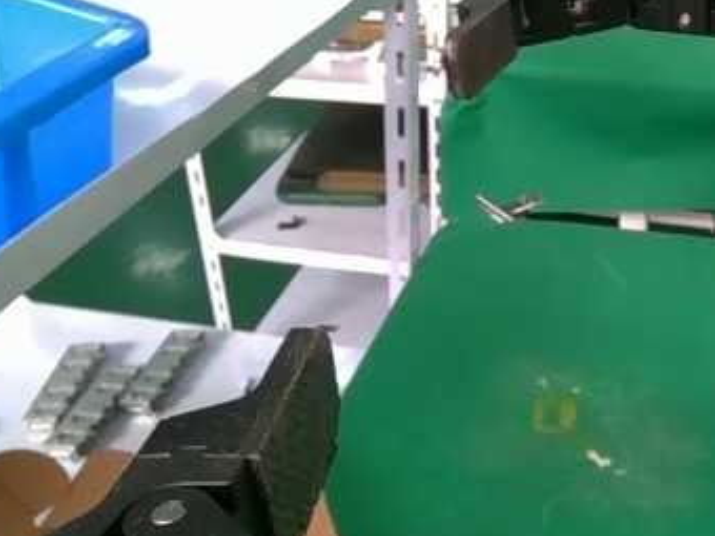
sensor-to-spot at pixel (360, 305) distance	196.1 cm
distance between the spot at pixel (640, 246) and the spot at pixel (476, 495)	34.1 cm
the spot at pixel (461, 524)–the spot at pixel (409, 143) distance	35.3 cm
